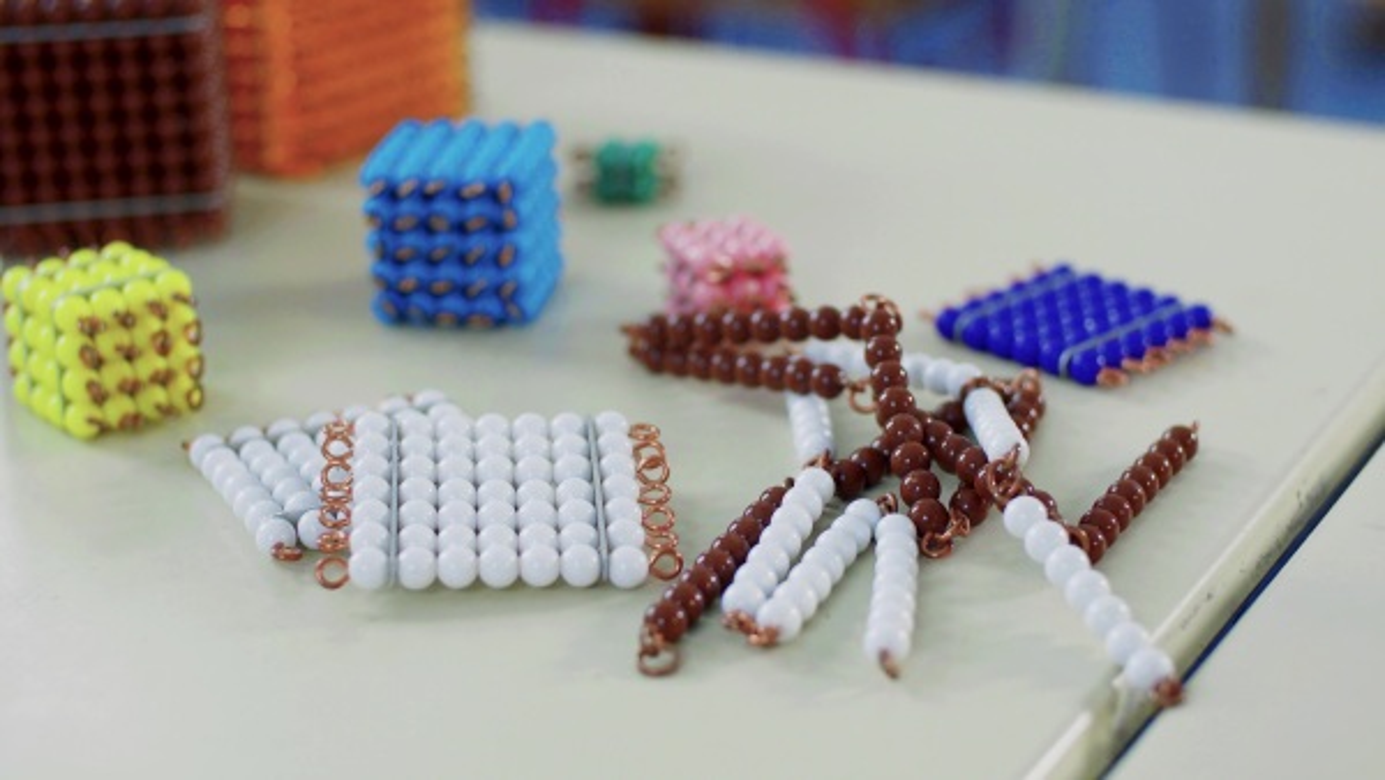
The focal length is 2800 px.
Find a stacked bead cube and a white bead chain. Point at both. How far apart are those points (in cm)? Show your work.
Stacked bead cube: at (462, 222), depth ≈ 64.0 cm
White bead chain: at (1088, 594), depth ≈ 52.5 cm
Gap across the image ≈ 14.8 cm
Depth gap = 64.0 − 52.5 = 11.5 cm
Total distance = √(gap across the image² + depth gap²) = √(14.8² + 11.5²) = 18.7 cm
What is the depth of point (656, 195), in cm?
74.6
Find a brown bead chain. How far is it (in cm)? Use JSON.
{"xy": [1134, 490], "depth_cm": 56.0}
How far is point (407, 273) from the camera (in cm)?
64.9
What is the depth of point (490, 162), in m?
0.647
